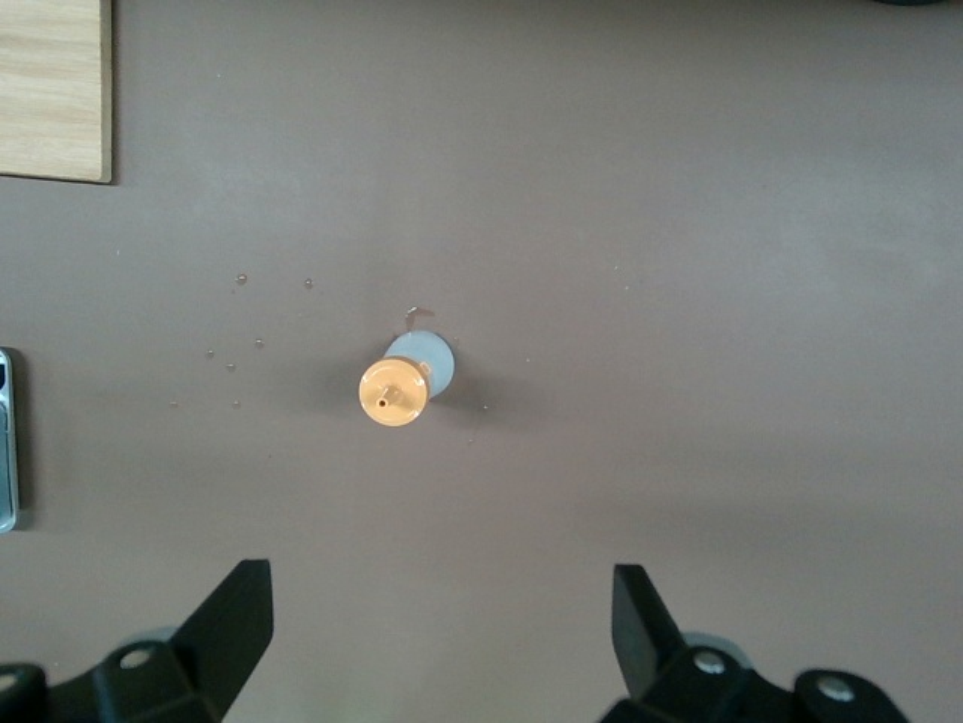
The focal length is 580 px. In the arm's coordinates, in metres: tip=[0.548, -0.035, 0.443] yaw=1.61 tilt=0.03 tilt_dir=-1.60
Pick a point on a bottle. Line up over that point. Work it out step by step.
Bottle: at (404, 378)
Spot straight below the gripper: (485, 372)
Offset right in the image ≈ -0.058 m
Offset up in the image ≈ 0.016 m
Image right, in the arm's axes = (cos(yaw), sin(yaw)) = (cos(1.61), sin(1.61)) = (-0.039, 0.999)
Image up, in the arm's axes = (-sin(yaw), cos(yaw)) = (-0.999, -0.039)
Move = offset right × image right + offset up × image up = -0.058 × (-0.039, 0.999) + 0.016 × (-0.999, -0.039) = (-0.014, -0.059) m
New position = tip + move = (0.548, -0.035) + (-0.014, -0.059) = (0.534, -0.094) m
Distance to move = √((-0.014)² + (-0.059)²) = 0.061 m
Already lined up (within 0.02 m)? 0.061 ≥ 0.02, so no
